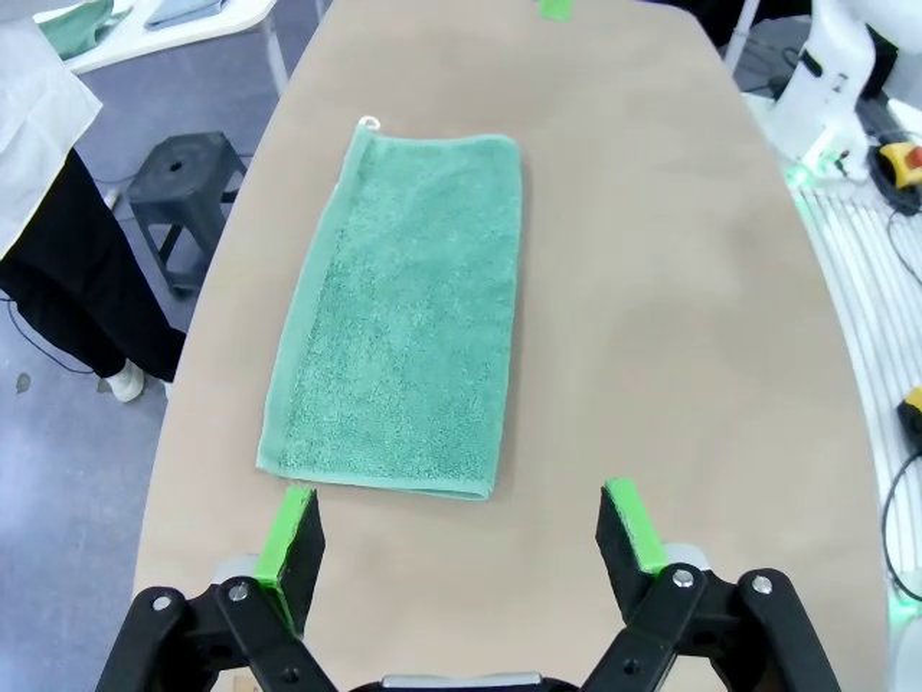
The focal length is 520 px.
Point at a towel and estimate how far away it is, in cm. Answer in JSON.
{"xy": [389, 385], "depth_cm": 38.5}
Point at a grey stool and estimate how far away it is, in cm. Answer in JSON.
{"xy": [177, 191], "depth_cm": 115.1}
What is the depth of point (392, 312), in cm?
41.4
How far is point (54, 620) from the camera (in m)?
1.035
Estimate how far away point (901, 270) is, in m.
0.617
